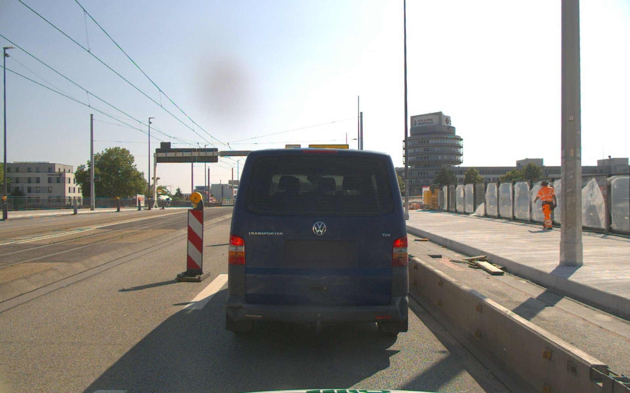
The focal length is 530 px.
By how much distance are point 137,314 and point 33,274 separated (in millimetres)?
3046

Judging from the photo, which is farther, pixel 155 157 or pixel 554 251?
pixel 155 157

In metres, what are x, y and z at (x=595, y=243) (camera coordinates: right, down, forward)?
(7.15, 1.25, 13.76)

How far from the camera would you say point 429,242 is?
18.1 meters

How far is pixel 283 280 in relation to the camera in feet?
16.2

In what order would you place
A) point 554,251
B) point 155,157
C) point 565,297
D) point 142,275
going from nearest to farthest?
point 565,297, point 142,275, point 554,251, point 155,157

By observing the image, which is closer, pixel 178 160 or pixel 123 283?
pixel 123 283

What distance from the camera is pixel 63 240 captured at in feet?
49.1

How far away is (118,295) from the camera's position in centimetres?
785

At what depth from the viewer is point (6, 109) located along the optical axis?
4063 centimetres

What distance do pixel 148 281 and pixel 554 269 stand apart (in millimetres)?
7409

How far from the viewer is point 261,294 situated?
4.97 metres

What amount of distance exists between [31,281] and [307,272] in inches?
215

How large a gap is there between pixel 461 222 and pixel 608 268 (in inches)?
560

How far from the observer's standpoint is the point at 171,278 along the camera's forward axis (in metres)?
9.40

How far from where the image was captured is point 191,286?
8731 millimetres

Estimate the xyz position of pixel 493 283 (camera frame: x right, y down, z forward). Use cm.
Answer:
(308, 153, 938)

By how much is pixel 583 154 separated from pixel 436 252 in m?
4.86

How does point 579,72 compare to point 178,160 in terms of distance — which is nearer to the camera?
point 579,72

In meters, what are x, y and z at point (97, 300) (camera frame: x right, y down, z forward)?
(-3.16, 1.45, 7.52)

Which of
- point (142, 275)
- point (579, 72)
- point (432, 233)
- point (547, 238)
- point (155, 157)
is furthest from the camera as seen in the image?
point (155, 157)

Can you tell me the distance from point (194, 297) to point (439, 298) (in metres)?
3.53

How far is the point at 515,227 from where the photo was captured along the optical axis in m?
19.9
